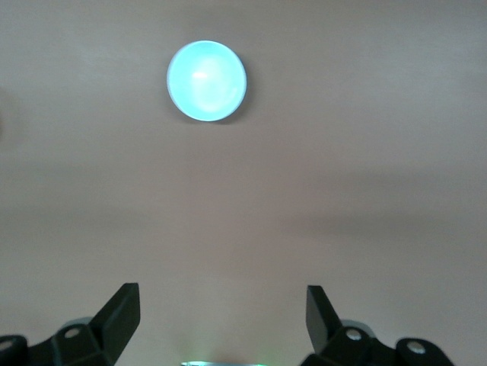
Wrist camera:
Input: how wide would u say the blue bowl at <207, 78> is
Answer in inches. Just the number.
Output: 5
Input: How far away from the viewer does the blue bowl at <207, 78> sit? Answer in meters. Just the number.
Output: 0.48
